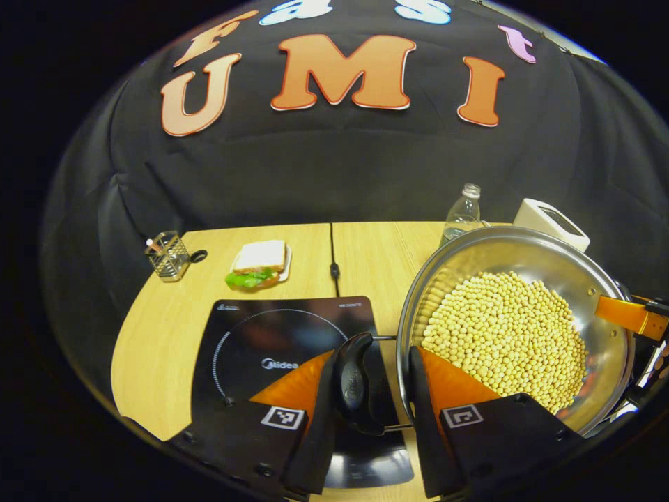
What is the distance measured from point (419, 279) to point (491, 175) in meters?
0.665

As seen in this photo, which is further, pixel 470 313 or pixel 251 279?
pixel 251 279

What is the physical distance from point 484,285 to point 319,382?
19.7 cm

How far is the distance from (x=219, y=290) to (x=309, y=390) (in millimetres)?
412

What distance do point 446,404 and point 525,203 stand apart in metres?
0.598

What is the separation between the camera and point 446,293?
0.192 meters

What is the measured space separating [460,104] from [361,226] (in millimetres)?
495

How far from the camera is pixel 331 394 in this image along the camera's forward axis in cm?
9.0

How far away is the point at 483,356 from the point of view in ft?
0.452

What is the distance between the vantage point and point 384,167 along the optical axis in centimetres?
57.2

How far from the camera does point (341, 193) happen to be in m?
0.647

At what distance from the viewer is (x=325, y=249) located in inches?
21.15

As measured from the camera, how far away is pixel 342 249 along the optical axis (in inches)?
21.17

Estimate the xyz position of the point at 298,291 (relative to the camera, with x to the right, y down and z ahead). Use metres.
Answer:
(-0.072, 0.090, 0.428)

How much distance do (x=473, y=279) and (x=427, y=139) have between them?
48.7cm

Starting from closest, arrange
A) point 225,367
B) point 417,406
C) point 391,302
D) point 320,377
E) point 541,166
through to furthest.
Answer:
point 417,406
point 320,377
point 225,367
point 391,302
point 541,166

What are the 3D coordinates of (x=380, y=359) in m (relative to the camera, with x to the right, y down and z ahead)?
(0.054, 0.158, 0.250)

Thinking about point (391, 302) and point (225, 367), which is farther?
point (391, 302)

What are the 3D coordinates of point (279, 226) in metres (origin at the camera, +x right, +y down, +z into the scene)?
(-0.166, -0.083, 0.647)

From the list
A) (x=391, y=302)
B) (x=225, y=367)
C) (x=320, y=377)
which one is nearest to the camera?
(x=320, y=377)

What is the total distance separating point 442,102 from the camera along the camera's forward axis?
39.5 centimetres

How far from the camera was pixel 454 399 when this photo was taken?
65 mm

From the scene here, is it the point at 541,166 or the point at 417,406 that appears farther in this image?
the point at 541,166
